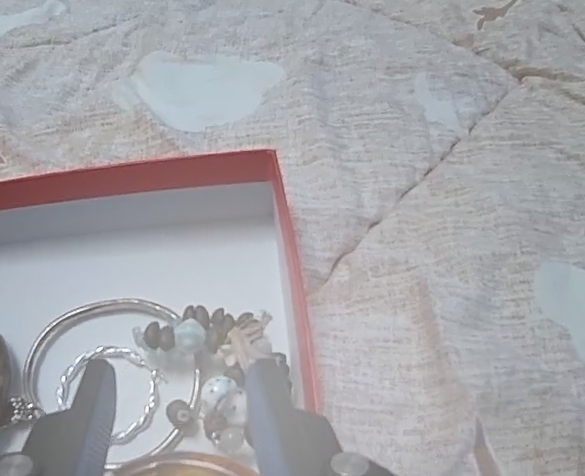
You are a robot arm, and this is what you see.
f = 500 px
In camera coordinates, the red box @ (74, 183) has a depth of 18.8 centimeters.
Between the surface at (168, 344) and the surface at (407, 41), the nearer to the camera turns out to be the surface at (168, 344).
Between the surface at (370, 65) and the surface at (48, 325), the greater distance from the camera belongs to the surface at (370, 65).
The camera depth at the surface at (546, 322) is 16.8 centimeters.
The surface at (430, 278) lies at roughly 18.3 centimeters from the camera.
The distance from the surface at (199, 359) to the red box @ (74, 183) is 8.8 centimeters.
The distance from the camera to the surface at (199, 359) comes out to 17.2 centimeters.
